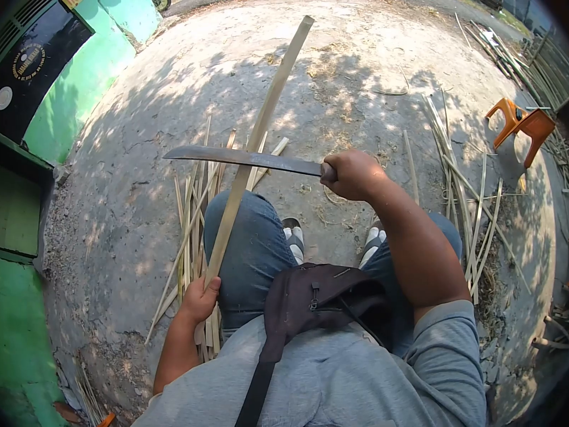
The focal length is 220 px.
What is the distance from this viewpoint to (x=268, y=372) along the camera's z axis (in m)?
0.200

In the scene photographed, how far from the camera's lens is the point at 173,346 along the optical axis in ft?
1.057

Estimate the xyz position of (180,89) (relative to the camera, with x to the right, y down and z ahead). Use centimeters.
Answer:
(-66.5, -80.9, 113.0)

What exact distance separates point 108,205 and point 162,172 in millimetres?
378

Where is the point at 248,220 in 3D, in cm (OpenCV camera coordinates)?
(-6.9, 1.3, 41.0)

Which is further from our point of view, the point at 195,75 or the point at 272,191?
the point at 195,75

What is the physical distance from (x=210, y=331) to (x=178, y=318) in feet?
1.349

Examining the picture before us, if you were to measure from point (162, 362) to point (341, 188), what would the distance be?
1.579 ft

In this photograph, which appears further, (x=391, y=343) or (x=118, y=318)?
(x=118, y=318)

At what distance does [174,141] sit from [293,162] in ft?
2.911

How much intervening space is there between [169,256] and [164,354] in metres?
0.540

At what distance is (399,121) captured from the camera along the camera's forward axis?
2.849 feet

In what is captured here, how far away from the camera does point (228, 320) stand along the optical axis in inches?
16.51

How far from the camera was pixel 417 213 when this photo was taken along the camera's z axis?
0.293 metres

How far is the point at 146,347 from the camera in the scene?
702mm

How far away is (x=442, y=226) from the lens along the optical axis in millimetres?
323

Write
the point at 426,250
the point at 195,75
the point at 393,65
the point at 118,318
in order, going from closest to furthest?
the point at 426,250 < the point at 118,318 < the point at 393,65 < the point at 195,75

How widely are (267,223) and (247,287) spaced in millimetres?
132

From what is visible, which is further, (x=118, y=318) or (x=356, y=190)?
(x=118, y=318)

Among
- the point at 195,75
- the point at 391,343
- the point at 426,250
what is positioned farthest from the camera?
the point at 195,75

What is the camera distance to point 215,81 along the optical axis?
3.662 ft

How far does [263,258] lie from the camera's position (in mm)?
411

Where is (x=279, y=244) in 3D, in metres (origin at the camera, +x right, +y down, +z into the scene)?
(-0.010, 0.062, 0.440)
